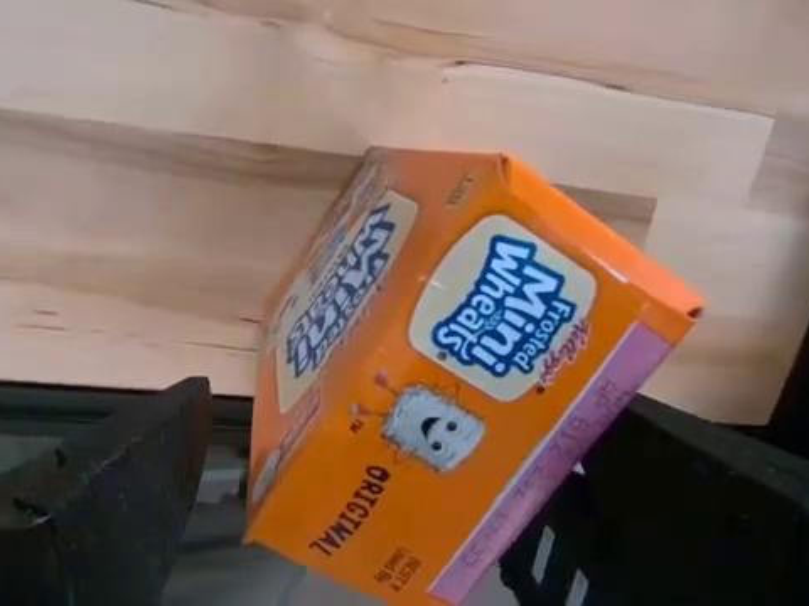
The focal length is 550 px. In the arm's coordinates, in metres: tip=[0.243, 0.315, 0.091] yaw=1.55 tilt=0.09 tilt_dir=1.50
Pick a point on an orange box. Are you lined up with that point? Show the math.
Orange box: pixel (474, 322)
Where the gripper would land: (397, 396)
Offset right in the image: about 0.006 m
Offset up in the image: about 0.025 m
Image right, in the arm's axes = (cos(yaw), sin(yaw)) = (cos(1.55), sin(1.55)) = (0.021, 1.000)
Image up, in the arm's axes = (-sin(yaw), cos(yaw)) = (-1.000, 0.021)
Move = offset right * image right + offset up * image up = 0.006 * (0.021, 1.000) + 0.025 * (-1.000, 0.021) = (-0.025, 0.007) m
Goal = tip + move = (0.243, 0.315) + (-0.025, 0.007) = (0.218, 0.322) m
Length of the move = sqrt((-0.025)^2 + 0.007^2) = 0.026 m
Lined up (within 0.02 m)? 0.026 >= 0.02, so no
